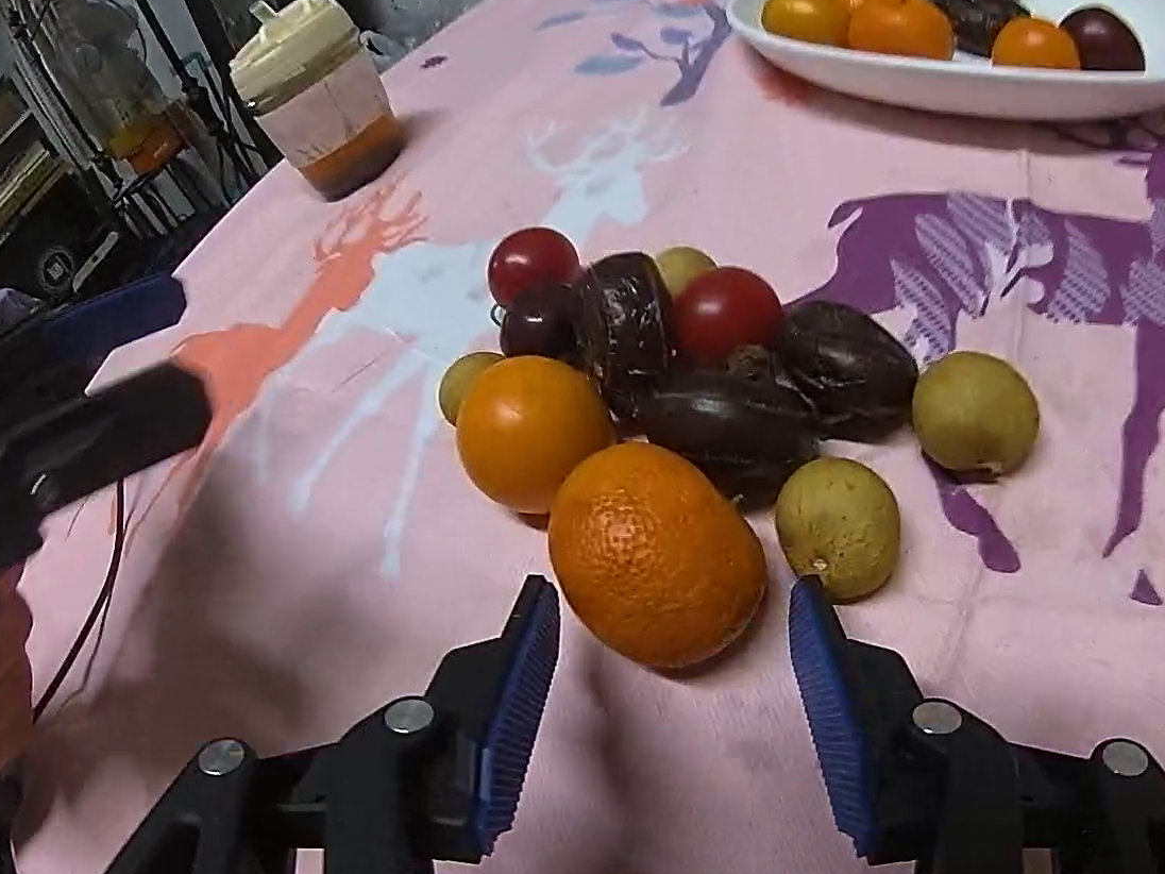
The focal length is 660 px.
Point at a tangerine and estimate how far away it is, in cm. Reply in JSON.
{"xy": [657, 559], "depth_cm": 10.7}
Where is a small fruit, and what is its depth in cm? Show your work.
Location: (840, 517)
Opposite edges: (776, 529), (899, 529)
Size in pixels = 899 - 776 = 123 px
Actual size: about 2.4 cm
Distance = focal length * actual size / size in pixels = 660 * 2.4 / 123 = 12.9 cm
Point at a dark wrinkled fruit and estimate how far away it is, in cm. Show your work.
Location: (621, 305)
Opposite edges: (578, 344), (669, 331)
Size in pixels = sqrt((669 - 578)^2 + (344 - 331)^2) = 92 px
Actual size: about 2.3 cm
Distance = focal length * actual size / size in pixels = 660 * 2.3 / 92 = 16.5 cm
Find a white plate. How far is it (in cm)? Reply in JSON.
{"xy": [976, 89], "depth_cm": 18.7}
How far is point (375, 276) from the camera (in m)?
0.264
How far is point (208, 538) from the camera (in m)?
0.195
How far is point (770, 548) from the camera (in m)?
0.140
